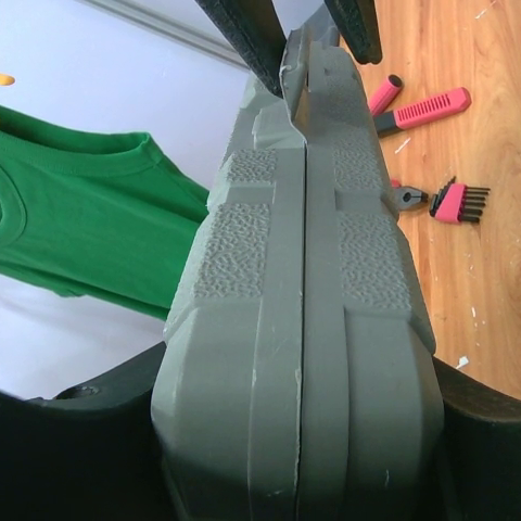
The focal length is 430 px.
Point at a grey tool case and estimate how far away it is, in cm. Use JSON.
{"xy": [343, 346], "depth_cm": 6.4}
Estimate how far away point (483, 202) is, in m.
0.354
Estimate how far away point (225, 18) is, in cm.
10.2
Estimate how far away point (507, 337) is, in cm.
31.1
